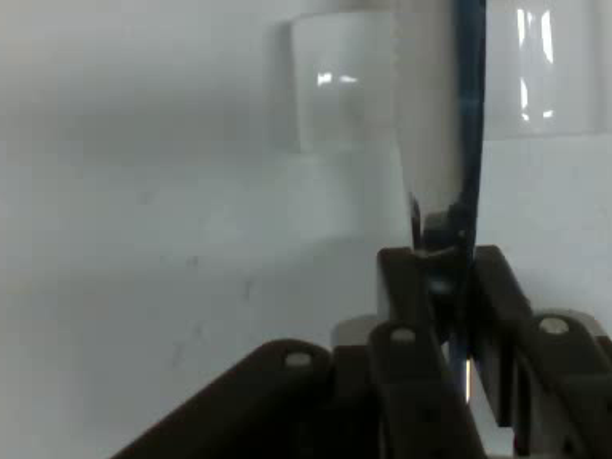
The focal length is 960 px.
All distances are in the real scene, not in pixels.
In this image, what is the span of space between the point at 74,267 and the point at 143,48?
0.058m

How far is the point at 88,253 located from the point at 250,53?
0.065m

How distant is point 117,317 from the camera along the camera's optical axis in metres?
0.243

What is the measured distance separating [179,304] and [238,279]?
0.054 feet

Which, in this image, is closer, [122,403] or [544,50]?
[544,50]

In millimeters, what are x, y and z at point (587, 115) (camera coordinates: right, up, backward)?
(59, 24, -205)

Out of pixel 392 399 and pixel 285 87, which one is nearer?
pixel 392 399

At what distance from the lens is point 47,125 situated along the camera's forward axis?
9.42 inches

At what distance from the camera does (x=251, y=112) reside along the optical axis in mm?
231

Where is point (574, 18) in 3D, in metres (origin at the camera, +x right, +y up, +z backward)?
(0.056, 0.044, -0.202)

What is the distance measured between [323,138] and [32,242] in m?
0.082

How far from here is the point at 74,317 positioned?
245mm

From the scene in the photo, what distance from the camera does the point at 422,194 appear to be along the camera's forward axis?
190 mm

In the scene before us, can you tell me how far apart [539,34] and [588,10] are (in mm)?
11

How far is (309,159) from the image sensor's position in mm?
230

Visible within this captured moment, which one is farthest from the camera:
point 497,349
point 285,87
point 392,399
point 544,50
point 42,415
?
point 42,415

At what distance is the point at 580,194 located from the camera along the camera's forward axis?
0.726 ft

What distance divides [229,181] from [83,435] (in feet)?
0.249

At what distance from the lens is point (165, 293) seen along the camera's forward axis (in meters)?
0.240

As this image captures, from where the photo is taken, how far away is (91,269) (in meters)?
0.242

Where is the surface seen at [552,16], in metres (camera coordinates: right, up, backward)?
(0.051, 0.045, -0.202)

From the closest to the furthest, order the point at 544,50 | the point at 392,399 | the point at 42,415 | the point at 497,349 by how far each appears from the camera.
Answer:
1. the point at 392,399
2. the point at 497,349
3. the point at 544,50
4. the point at 42,415
